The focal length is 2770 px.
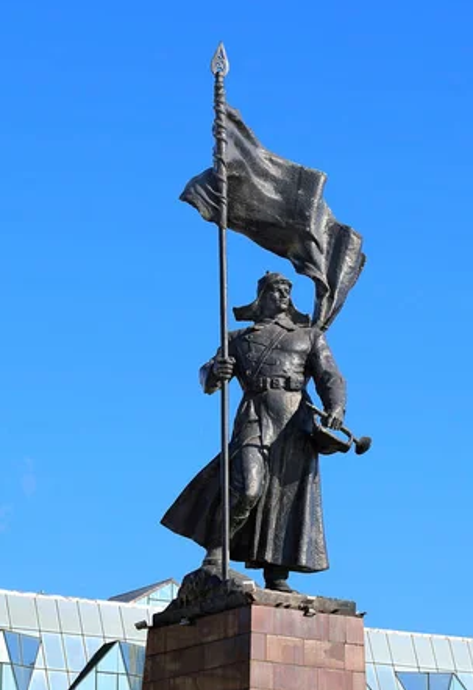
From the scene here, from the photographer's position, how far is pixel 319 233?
3699 centimetres

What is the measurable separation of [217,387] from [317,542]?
2322mm

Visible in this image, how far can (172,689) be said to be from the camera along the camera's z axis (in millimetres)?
33885

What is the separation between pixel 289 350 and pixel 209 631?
4.00 m

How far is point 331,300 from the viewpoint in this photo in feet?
120

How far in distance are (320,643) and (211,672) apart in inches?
54.2

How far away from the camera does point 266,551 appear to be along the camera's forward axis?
3468 cm

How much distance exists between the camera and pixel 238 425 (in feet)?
116

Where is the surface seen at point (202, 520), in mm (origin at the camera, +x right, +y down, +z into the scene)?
(-435, 2225, 35132)

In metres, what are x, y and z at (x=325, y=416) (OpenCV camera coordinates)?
(1.13, 0.90, 35.10)

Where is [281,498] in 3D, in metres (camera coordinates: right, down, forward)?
(0.57, 1.94, 35.06)

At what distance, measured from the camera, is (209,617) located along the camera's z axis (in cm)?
3364

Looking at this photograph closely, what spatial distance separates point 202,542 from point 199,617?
1.53 meters

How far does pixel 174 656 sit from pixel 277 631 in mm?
1621

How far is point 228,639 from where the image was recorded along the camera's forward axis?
109 ft

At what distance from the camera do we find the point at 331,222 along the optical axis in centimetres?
3733

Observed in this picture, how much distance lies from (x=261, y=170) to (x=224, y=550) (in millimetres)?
5668

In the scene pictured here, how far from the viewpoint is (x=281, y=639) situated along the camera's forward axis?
3310cm
